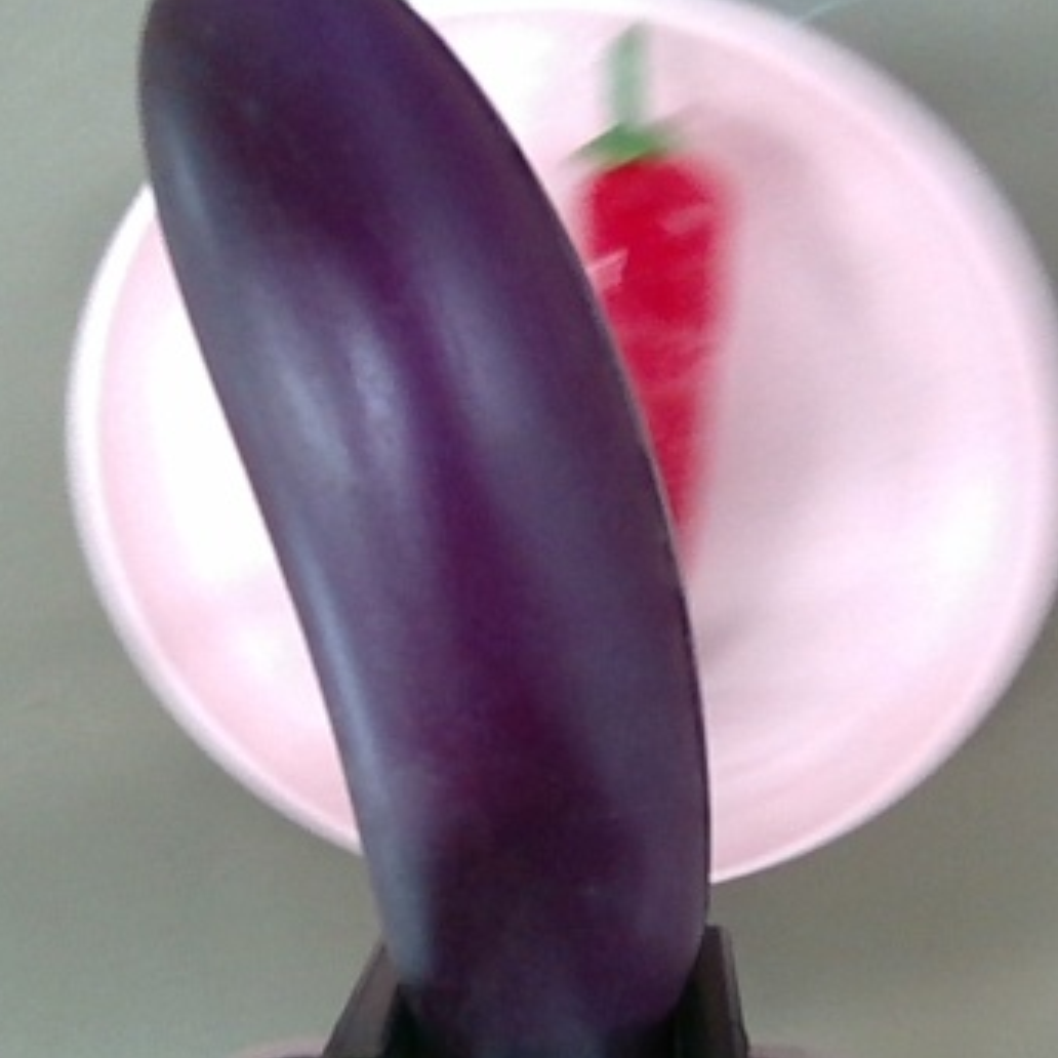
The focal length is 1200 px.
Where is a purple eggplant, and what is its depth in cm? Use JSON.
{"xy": [416, 373], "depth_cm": 9.8}
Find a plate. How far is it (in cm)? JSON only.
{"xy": [887, 496], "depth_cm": 25.5}
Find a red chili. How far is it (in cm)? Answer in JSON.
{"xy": [656, 207], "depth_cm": 21.4}
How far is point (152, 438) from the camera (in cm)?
24.3
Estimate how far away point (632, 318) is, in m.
0.22
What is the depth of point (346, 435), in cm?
10.0
